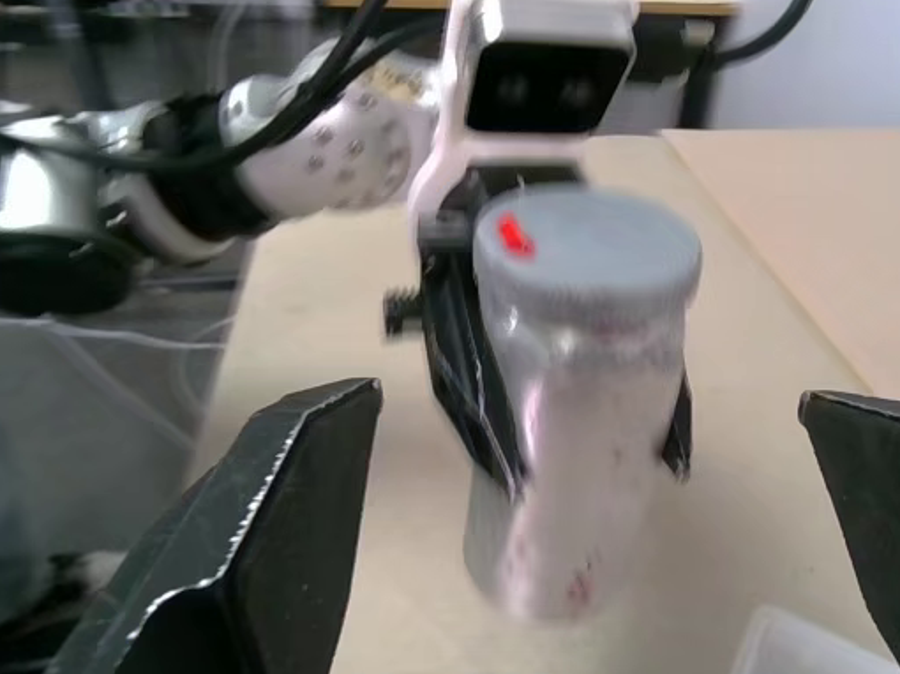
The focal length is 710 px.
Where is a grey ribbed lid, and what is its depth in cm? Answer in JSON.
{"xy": [570, 253], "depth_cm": 14.6}
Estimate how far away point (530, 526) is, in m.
0.163
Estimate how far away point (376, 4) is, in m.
0.205
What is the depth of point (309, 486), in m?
0.074
